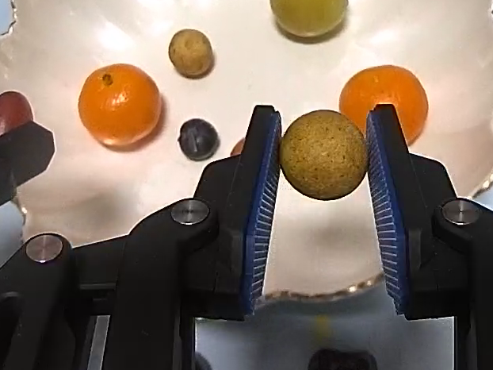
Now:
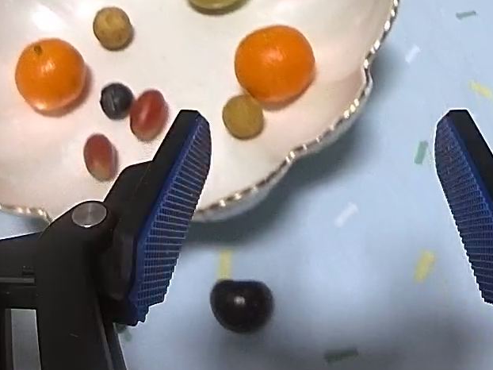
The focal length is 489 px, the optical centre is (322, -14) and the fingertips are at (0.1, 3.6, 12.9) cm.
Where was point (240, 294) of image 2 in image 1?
[341, 363]
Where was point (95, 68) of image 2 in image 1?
[171, 98]
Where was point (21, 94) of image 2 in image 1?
[85, 126]
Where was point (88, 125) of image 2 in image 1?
[164, 165]
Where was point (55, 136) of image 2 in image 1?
[126, 175]
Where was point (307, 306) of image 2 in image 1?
out of view
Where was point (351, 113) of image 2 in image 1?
[491, 182]
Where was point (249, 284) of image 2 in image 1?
[353, 354]
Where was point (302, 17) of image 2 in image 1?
[407, 51]
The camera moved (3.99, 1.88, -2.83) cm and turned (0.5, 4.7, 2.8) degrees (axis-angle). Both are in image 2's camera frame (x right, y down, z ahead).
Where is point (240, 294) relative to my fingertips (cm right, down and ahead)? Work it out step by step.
Match in image 1: (341, 363)
Lens distortion: too large to triangulate
Depth by eye ~ 17.6 cm
Right of the camera ~ -3.5 cm
Down from the camera ~ 13.0 cm
From the fingertips = (right, down, depth) - fingertips = (-3.5, 13.0, 17.6) - (0.1, 3.6, 12.9) = (-3.6, 9.4, 4.7) cm
Between the fingers? no
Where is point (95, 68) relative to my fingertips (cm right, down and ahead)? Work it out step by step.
Match in image 1: (171, 98)
Lens distortion: noticeable, but triangulation still works here
Without the rotation = (171, 98) rotated by (-0.5, -4.7, -2.8) degrees = (131, 114)
Shift in y = 114 - 68 = 46 px
Pixels from centre = 114 - (-14) = 128 px
Depth = (focal length * move down - pixels from centre * move ahead) / shift = (489 * 1.88 - 128 * (-2.83)) / 46 = (919.32 - (-362.24)) / 46 = 1281.56 / 46 = 27.9 cm
Right of the camera ~ -14.2 cm
Down from the camera ~ 5.1 cm
From the fingertips = (right, down, depth) - fingertips = (-14.2, 5.1, 27.9) - (0.1, 3.6, 12.9) = (-14.3, 1.5, 15.0) cm
Between the fingers? no
